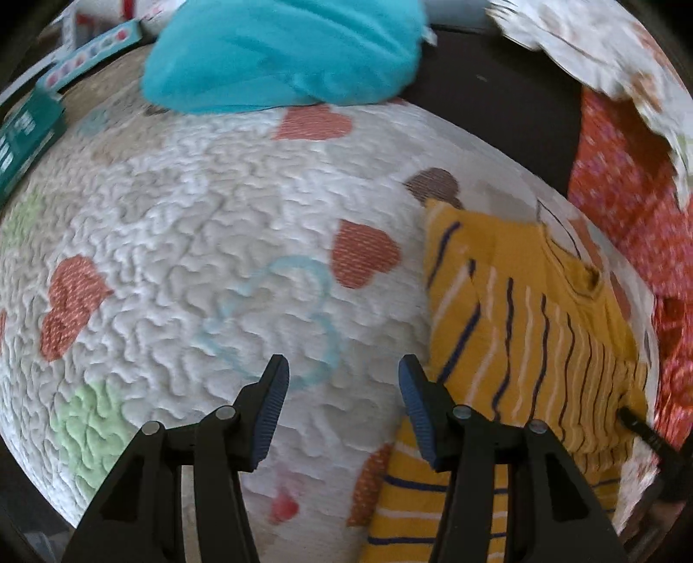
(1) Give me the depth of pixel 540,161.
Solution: It's about 325 mm away.
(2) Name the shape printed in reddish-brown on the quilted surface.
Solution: hearts
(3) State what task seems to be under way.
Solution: folding clothes
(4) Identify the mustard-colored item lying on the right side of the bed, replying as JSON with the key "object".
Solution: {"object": "shirt"}
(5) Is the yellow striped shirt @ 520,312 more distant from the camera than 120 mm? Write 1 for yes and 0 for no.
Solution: 1
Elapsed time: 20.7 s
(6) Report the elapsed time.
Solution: 20.7 s
